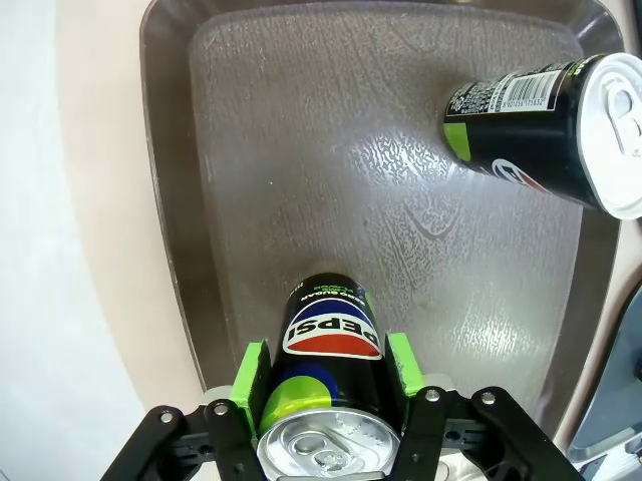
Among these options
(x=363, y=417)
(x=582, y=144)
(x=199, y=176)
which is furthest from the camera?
(x=199, y=176)

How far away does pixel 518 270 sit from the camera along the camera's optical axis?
8.60 inches

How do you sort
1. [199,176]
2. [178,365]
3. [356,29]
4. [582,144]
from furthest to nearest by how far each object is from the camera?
1. [178,365]
2. [199,176]
3. [356,29]
4. [582,144]

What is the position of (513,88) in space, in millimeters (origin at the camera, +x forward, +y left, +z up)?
(114, -72, 58)

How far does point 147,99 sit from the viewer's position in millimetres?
162

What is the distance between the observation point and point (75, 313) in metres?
0.233

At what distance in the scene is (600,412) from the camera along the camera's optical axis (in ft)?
0.912

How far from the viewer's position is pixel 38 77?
17.4 centimetres

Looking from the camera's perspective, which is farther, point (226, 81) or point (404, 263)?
point (404, 263)

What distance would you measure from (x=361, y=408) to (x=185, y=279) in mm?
134

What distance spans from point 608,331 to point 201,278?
331mm

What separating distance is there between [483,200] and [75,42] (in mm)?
277

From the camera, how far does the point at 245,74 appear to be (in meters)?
0.180

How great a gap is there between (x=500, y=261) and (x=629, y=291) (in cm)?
15.3

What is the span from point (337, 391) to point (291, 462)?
31 millimetres

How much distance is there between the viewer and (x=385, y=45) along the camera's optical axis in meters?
0.175

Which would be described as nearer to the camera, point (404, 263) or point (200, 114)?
point (200, 114)

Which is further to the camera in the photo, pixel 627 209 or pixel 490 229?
pixel 490 229

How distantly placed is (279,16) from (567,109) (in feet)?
0.503

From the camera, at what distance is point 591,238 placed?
8.16 inches

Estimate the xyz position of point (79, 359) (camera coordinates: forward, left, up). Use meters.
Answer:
(0.249, 0.203, -0.096)

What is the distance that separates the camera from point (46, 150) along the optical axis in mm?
192

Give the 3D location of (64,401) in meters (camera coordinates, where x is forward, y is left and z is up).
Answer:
(0.271, 0.252, -0.154)
